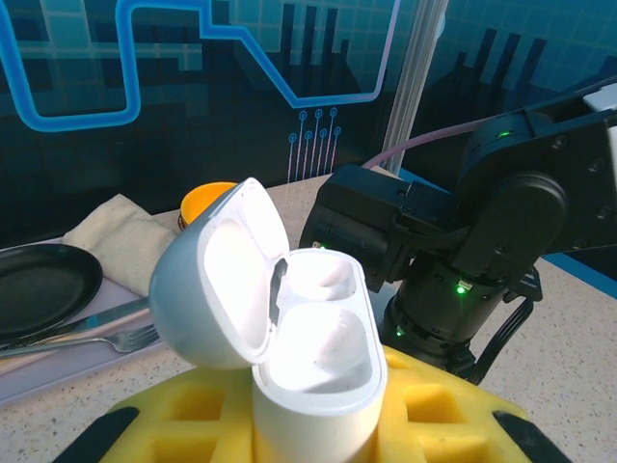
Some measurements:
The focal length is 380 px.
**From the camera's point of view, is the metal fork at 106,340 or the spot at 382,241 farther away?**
The metal fork at 106,340.

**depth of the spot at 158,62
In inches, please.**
Around 18.8 in.

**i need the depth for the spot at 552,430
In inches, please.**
Around 14.1 in.

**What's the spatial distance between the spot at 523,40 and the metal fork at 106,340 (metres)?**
Around 0.737 m.

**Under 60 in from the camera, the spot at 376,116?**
Yes.

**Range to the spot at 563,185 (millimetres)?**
Around 161 mm.

